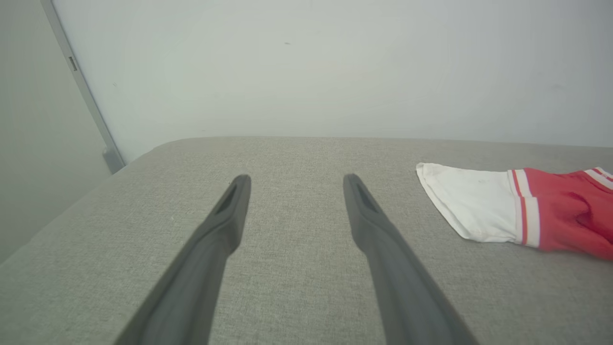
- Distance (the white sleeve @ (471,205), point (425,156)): 0.134 metres
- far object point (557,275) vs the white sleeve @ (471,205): the white sleeve @ (471,205)
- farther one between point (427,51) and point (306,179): point (427,51)
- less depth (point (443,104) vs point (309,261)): point (309,261)
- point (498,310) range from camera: 0.174 metres
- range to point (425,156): 0.376 metres
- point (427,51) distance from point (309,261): 0.548 metres
